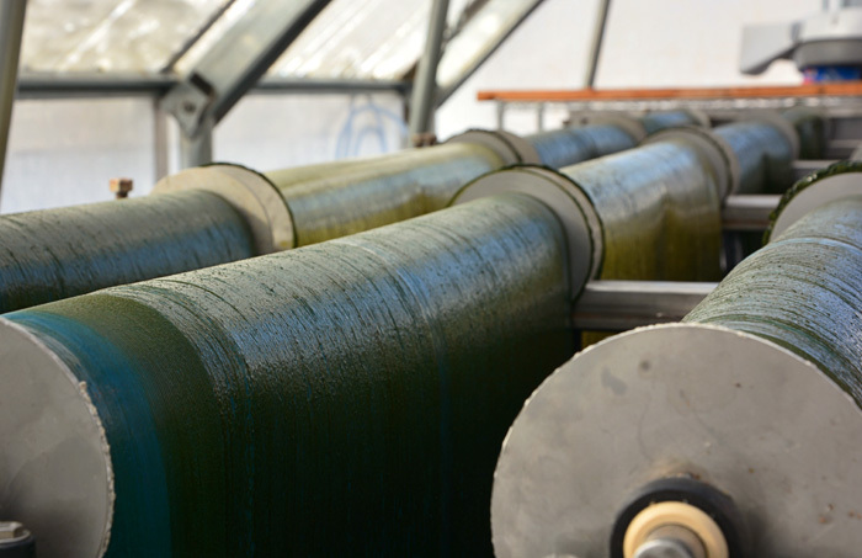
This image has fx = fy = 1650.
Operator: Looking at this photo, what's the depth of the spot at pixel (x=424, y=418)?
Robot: ~228 centimeters
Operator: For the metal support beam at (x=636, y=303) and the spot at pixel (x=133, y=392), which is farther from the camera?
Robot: The metal support beam at (x=636, y=303)
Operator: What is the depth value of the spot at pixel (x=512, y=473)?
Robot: ~179 centimeters
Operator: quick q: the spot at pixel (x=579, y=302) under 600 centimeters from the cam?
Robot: Yes
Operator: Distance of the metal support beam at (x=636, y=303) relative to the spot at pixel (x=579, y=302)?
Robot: ~10 centimeters
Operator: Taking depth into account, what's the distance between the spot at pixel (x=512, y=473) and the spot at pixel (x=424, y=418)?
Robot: ~50 centimeters
